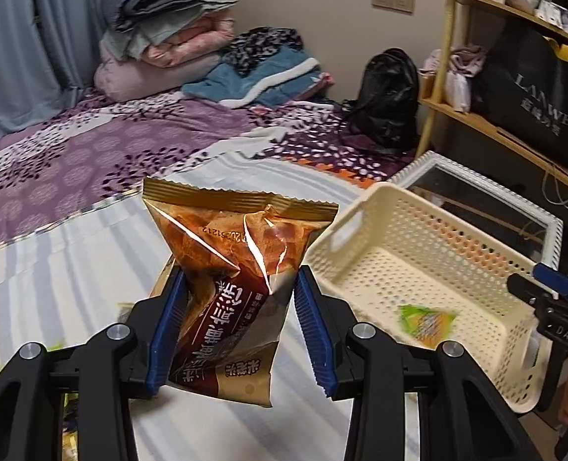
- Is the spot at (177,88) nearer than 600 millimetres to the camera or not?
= No
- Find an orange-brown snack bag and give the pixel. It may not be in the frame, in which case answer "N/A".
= (236,269)
